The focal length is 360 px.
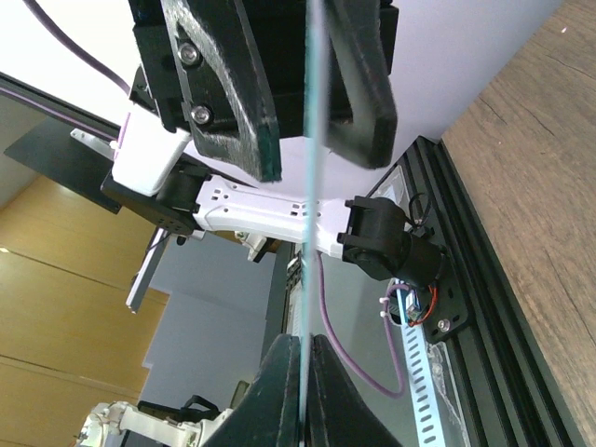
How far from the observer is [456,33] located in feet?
1.88

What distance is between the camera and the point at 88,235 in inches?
144.05

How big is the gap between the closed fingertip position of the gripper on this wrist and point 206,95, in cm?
9.6

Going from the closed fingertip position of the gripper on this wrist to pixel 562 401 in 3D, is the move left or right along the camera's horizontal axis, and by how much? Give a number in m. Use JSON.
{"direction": "right", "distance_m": 0.216}

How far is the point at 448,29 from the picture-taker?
57.1 cm

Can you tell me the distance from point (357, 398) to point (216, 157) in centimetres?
10.2

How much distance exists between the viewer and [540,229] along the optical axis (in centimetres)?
37.5

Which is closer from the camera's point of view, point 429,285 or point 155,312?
point 429,285

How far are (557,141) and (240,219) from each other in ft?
1.23

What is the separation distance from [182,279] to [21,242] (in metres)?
1.53

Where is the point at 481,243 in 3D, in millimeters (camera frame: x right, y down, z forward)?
(229, 25, 445)

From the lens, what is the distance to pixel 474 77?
61.6 centimetres

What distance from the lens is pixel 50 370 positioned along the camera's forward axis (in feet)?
9.91

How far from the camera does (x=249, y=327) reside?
368.2 centimetres

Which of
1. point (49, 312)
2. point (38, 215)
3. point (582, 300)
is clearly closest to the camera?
point (582, 300)

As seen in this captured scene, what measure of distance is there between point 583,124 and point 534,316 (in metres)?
0.21

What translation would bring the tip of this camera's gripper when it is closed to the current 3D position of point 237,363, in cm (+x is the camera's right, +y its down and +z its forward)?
(-57.0, 131.4, 339.1)

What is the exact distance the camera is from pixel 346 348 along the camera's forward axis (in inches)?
24.65

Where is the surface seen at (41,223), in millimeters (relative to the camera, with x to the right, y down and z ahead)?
(-2522, -5, 3561)

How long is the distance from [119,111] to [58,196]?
12.064ft

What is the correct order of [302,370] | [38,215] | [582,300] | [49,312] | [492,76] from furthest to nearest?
[38,215] > [49,312] > [492,76] > [582,300] > [302,370]

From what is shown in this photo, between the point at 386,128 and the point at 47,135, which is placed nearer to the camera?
the point at 386,128

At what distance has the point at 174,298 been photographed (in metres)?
3.57

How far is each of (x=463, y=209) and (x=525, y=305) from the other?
176 mm

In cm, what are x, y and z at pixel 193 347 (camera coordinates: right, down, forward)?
(-97.7, 118.0, 343.6)

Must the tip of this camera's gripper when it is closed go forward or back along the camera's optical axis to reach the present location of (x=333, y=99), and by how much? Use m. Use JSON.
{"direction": "forward", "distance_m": 0.039}

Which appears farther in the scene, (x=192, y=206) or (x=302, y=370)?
(x=192, y=206)
